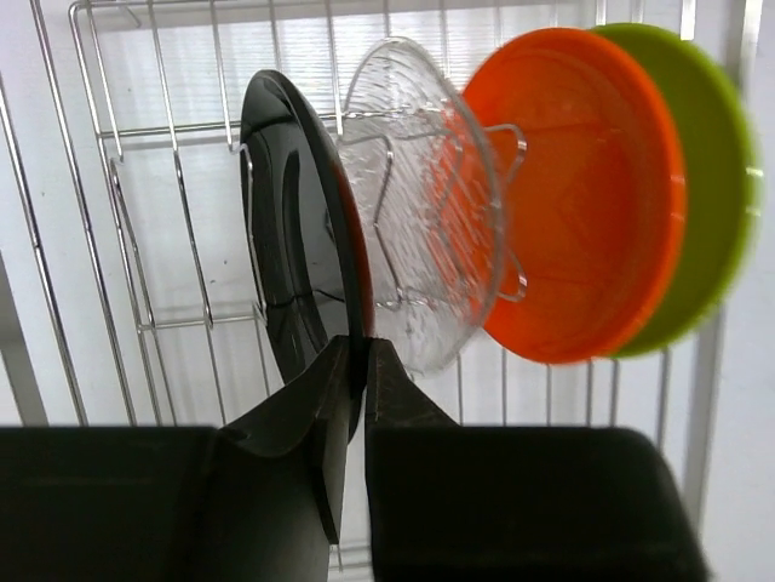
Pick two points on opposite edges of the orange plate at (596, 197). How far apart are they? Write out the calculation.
Actual size ≈ 13.3 cm
Opposite edges: (564, 29), (594, 355)
Size in the image = √((594 − 564)² + (355 − 29)²) = 327 px
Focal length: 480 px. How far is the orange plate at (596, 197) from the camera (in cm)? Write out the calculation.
Distance from the camera = focal length × actual size ÷ size in the image = 480 × 13.3 ÷ 327 = 19.5 cm
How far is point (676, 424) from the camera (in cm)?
35.6
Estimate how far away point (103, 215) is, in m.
0.282
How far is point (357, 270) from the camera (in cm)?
13.6
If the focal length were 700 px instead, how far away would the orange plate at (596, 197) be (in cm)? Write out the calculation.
Distance from the camera = focal length × actual size ÷ size in the image = 700 × 13.3 ÷ 327 = 28.5 cm
